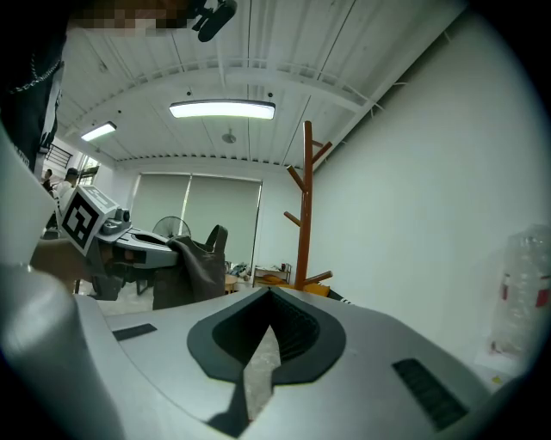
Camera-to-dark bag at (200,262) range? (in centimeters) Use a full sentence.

From the viewpoint of this photo, the dark bag at (200,262) is 19.4 cm away.

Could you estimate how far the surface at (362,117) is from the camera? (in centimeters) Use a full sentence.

Along the camera's viewing axis, the surface at (362,117) is 109.3 cm out.

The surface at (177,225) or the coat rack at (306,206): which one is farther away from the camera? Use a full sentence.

Seen from the camera, of the surface at (177,225) and the coat rack at (306,206) the further one is the surface at (177,225).

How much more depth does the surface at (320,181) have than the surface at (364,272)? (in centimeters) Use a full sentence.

In this image, the surface at (320,181) is behind the surface at (364,272) by roughly 124.7 cm.

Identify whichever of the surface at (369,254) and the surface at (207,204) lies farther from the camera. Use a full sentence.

Comparing the surface at (207,204) and the surface at (369,254), the more distant object is the surface at (207,204).

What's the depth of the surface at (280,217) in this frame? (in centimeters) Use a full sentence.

Measured from the camera, the surface at (280,217) is 269.8 cm away.

